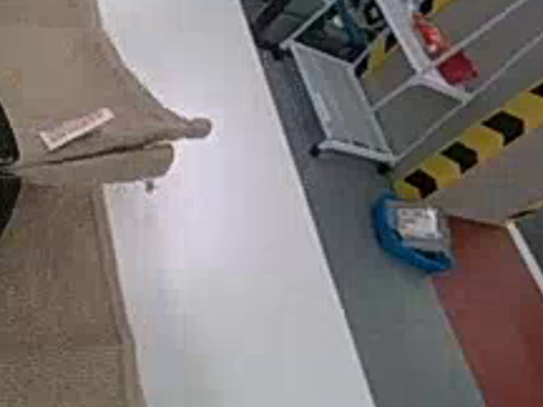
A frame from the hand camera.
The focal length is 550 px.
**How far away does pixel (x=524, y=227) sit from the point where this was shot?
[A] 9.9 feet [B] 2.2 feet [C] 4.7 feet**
A

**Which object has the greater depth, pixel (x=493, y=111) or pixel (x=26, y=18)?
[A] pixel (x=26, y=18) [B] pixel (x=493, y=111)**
B

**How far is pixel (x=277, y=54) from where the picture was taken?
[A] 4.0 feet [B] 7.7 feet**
B

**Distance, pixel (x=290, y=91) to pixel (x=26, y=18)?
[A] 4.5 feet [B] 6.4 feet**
B

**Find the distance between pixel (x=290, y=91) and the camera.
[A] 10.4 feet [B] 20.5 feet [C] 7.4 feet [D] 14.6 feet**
C

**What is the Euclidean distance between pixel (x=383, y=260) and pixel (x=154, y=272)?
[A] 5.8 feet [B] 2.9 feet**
A

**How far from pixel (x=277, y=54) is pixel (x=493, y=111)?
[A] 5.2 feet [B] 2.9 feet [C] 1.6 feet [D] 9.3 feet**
B

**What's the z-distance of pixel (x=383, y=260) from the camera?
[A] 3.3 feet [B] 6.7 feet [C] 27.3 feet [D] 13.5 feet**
B

